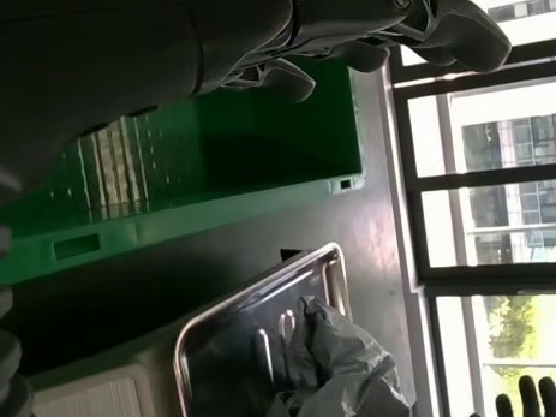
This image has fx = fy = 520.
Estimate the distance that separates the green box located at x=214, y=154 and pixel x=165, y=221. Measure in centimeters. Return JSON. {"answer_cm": 22.3}
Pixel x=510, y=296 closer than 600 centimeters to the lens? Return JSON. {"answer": true}
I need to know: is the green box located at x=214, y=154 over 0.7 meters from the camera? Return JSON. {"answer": false}
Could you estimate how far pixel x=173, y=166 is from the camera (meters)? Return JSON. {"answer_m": 0.436}
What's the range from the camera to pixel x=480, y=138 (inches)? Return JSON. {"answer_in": 121.6}
